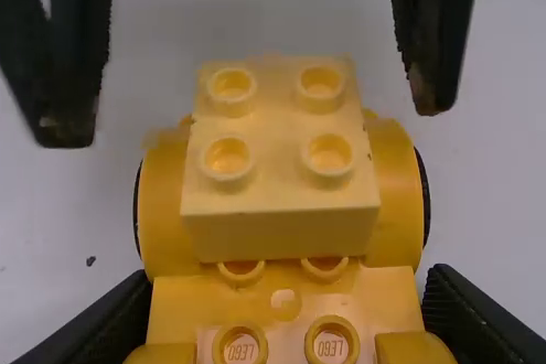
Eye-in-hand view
Prompt: Tell me the horizontal and vertical moves to align the end effector with the pale yellow four-stud block.
Options: left: 0 centimeters; down: 4 centimeters | left: 0 centimeters; up: 4 centimeters
Response: left: 0 centimeters; up: 4 centimeters

Prompt: What depth does the camera see the pale yellow four-stud block at?
Options: 17 centimeters | 36 centimeters | 8 centimeters
Response: 8 centimeters

